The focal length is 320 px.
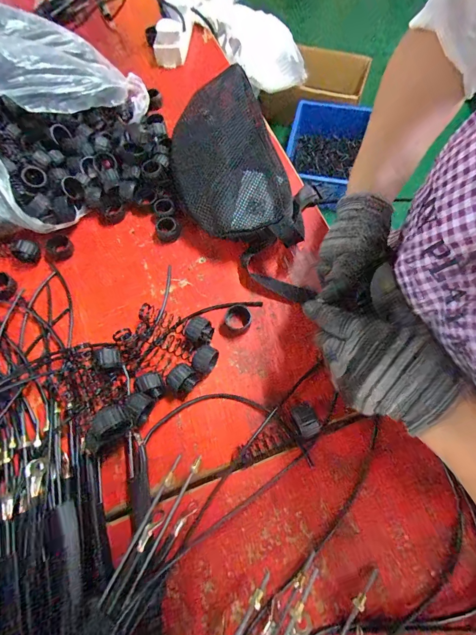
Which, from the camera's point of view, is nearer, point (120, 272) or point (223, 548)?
point (223, 548)

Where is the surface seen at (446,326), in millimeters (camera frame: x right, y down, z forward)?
(157, 7, 242)

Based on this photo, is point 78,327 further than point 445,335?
Yes

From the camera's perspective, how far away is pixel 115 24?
659 millimetres

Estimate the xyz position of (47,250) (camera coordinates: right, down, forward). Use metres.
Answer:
(-0.256, -0.090, 0.432)

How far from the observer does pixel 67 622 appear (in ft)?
0.82

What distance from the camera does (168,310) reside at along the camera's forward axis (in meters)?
0.40

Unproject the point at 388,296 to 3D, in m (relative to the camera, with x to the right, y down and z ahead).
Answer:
(0.123, -0.017, 0.263)

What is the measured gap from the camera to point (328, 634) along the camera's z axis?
26.3 centimetres

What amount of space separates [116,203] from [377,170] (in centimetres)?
34.0

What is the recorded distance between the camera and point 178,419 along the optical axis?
1.154 feet

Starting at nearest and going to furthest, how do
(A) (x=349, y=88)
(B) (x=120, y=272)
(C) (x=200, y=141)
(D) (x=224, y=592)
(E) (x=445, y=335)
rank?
(E) (x=445, y=335) → (D) (x=224, y=592) → (B) (x=120, y=272) → (C) (x=200, y=141) → (A) (x=349, y=88)

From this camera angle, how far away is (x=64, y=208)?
433mm

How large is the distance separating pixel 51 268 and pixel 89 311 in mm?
87

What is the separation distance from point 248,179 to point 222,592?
1.416ft

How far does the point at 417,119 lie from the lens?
0.32 m

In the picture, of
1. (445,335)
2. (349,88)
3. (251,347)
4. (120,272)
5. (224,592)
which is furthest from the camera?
(349,88)

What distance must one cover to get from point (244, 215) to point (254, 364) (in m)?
0.18

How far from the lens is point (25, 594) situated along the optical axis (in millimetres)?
262

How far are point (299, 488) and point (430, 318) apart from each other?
19.9cm

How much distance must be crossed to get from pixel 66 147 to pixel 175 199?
192mm

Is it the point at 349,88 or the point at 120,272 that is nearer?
the point at 120,272

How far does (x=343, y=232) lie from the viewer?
30.0cm
